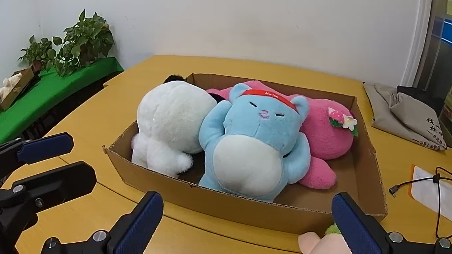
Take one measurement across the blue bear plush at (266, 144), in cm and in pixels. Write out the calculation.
True size ≈ 18.0 cm
Edge pixels: (199, 130), (310, 154)
Size in pixels = √((310 − 199)² + (154 − 130)²) = 114 px
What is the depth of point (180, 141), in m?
0.327
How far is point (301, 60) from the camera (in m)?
0.813
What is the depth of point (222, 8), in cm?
74.9
